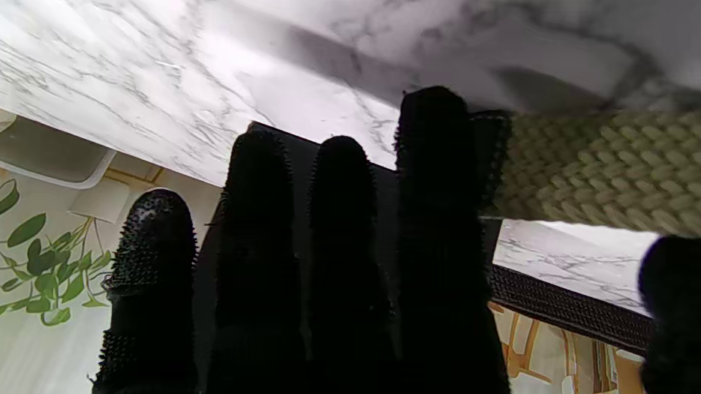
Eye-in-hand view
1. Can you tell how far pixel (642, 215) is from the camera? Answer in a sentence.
Pixel (642, 215) is at a depth of 90 millimetres.
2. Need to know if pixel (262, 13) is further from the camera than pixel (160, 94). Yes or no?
No.
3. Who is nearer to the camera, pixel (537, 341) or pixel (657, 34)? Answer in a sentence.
In the comparison between pixel (537, 341) and pixel (657, 34), the closer to the camera is pixel (657, 34).
